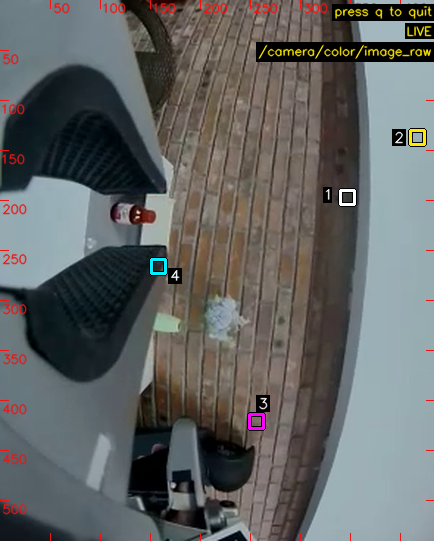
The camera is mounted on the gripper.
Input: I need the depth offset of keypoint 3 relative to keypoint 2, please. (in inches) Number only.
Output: 13.7
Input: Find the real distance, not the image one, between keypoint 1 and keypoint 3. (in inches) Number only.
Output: 36.4
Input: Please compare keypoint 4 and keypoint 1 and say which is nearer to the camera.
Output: keypoint 4
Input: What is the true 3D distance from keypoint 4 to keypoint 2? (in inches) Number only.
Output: 35.6
